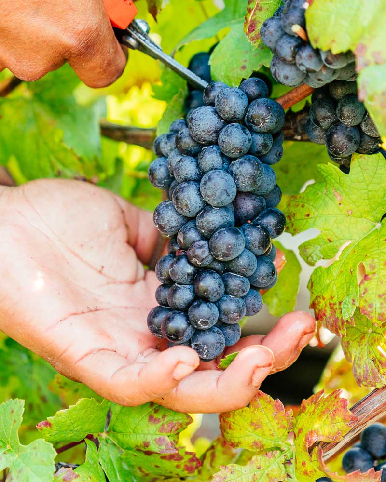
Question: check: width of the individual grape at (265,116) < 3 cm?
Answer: Yes

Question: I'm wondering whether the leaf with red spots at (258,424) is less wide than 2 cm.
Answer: No

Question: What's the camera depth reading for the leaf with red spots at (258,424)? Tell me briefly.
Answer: I'd estimate 32.4 cm.

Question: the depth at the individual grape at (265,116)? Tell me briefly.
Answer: 30.7 cm or so.

